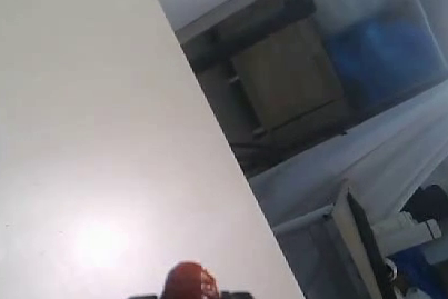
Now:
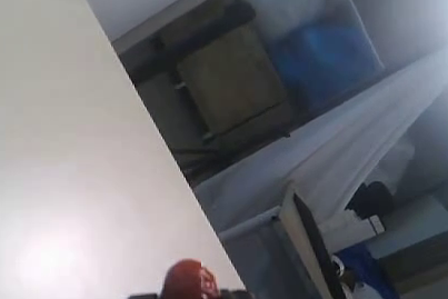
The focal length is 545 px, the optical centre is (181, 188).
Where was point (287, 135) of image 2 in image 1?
[343, 132]
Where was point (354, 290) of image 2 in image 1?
[406, 295]
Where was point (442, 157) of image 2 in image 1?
out of view
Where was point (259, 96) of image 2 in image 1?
[314, 92]
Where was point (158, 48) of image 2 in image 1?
[215, 41]
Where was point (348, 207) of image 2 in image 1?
[404, 209]
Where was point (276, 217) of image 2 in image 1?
[328, 215]
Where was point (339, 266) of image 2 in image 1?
[392, 269]
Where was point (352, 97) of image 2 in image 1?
[414, 96]
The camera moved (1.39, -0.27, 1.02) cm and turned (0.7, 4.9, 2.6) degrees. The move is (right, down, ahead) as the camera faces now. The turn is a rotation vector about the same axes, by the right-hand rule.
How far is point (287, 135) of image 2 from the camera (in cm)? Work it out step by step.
In image 1: (343, 132)
Lens distortion: small
Without the rotation = (343, 132) rotated by (-0.7, -4.9, -2.6) degrees = (291, 134)
Shift in x = 291 − 287 = 4 px, too small to triangulate
Depth ≈ 234.1 cm
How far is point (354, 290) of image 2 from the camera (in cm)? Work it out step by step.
In image 1: (406, 295)
Lens distortion: small
Without the rotation = (406, 295) rotated by (-0.7, -4.9, -2.6) degrees = (358, 290)
Shift in x = 358 − 354 = 4 px, too small to triangulate
Depth ≈ 195.5 cm
